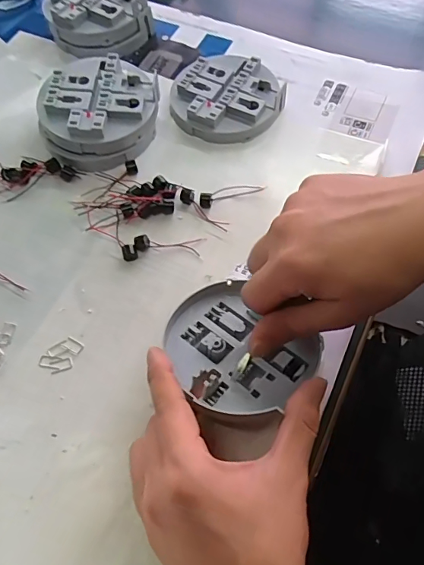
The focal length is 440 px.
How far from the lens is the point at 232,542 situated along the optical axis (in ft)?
0.67

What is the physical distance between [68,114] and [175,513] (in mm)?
331

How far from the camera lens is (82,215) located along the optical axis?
0.38 meters

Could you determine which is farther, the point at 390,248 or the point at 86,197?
the point at 86,197

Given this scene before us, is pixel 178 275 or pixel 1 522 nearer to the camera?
pixel 1 522

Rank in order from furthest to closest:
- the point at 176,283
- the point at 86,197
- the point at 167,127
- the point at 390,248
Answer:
the point at 167,127 > the point at 86,197 > the point at 176,283 > the point at 390,248

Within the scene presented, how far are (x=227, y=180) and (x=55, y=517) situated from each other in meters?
0.29

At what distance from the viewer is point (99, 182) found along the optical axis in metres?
0.40

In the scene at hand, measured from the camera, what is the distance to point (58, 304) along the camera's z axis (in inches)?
13.72

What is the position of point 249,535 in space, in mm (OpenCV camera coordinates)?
(18, 122, 207)

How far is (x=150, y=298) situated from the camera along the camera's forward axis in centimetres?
34.8

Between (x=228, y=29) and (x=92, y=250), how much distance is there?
29.9cm

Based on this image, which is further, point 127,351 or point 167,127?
point 167,127

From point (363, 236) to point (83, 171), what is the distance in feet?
0.90

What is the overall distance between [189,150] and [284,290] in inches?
8.56

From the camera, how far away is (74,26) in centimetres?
45.4

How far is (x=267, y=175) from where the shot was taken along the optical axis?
39.0 centimetres

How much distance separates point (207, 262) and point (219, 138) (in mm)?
129

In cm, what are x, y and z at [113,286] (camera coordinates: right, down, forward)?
(-7.8, 0.4, 35.4)

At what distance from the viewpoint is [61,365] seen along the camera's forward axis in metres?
0.32

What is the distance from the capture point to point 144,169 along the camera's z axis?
0.40 m

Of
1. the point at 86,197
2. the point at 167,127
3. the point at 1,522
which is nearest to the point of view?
the point at 1,522

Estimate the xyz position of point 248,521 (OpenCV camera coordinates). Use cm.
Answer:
(1.8, 11.7, 21.0)
